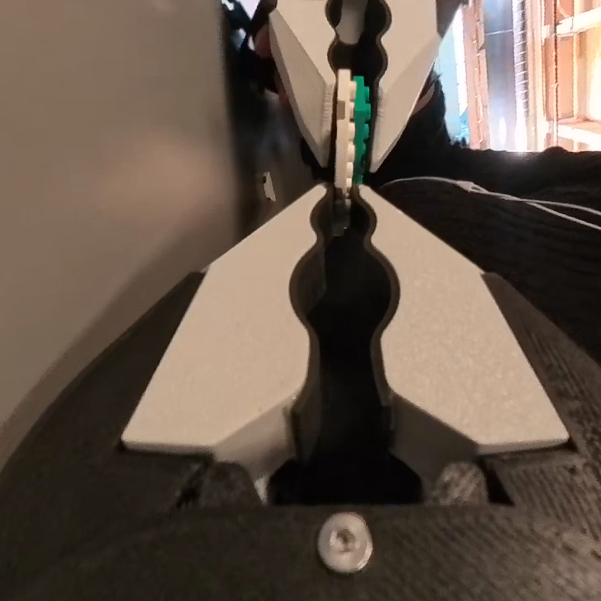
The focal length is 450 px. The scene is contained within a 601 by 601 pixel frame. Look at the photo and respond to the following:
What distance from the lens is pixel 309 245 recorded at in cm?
10.3

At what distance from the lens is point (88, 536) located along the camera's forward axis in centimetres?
6.2

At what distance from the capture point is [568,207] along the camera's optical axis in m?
0.268

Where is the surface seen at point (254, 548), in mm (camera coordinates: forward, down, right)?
(55, 26, -4)

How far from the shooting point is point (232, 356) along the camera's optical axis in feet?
0.266

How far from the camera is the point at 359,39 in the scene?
193 millimetres

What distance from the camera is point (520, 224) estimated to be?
25.5cm

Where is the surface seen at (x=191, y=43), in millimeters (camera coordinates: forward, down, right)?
(153, -92, -38)

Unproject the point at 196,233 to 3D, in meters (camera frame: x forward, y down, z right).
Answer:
(0.149, -0.023, -0.032)

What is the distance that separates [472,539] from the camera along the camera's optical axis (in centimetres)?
5.3

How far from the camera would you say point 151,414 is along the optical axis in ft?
0.242

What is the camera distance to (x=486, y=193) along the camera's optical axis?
0.270 m
